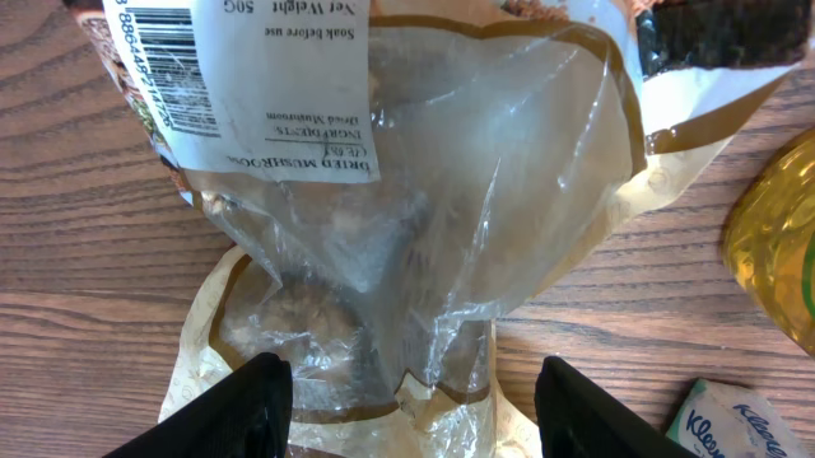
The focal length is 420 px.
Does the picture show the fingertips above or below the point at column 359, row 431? above
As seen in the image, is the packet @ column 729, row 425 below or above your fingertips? below
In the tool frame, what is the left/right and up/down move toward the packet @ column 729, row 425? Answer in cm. 10.7cm right and 4.6cm down
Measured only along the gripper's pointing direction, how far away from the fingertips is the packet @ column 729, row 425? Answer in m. 0.023m
